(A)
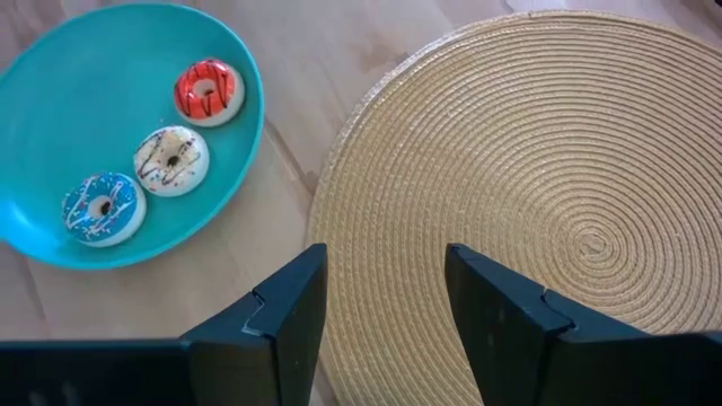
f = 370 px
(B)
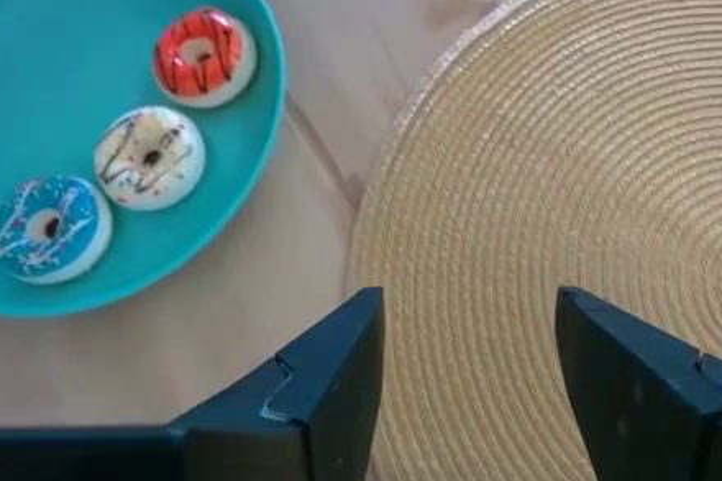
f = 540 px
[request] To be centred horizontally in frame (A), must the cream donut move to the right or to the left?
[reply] right
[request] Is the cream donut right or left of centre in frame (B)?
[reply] left
